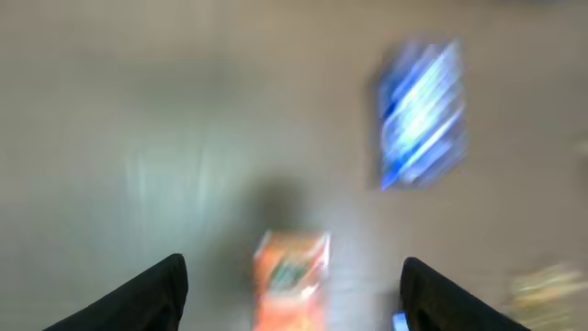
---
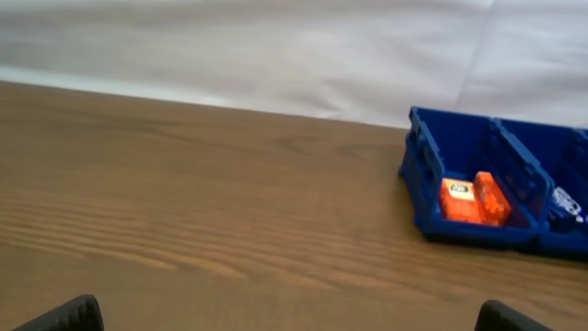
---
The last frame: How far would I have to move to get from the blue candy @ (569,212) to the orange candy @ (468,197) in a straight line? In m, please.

0.090 m.

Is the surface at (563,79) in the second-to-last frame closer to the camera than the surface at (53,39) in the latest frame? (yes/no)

Yes.

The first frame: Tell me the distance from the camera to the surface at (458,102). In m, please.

0.215 m.

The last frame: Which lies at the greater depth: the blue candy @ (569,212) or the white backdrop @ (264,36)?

The white backdrop.

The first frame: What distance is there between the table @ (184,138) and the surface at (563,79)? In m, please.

0.286 m.

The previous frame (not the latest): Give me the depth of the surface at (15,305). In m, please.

0.165 m.

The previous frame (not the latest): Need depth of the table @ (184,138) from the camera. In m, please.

0.188 m.

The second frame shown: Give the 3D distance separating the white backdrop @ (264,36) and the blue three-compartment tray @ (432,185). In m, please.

0.323 m.

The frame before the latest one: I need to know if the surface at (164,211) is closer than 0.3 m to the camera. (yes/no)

Yes.

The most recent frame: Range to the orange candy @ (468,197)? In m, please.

0.401 m.

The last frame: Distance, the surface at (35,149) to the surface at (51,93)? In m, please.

0.182 m.

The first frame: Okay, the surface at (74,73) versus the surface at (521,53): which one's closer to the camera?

The surface at (74,73).

